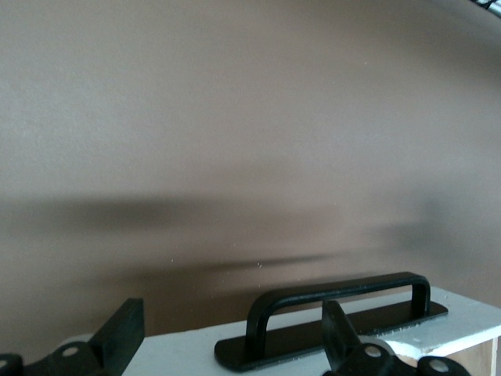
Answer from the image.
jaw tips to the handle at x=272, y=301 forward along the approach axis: 1.0 inches
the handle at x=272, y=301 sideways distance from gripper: 0.9 inches to the right
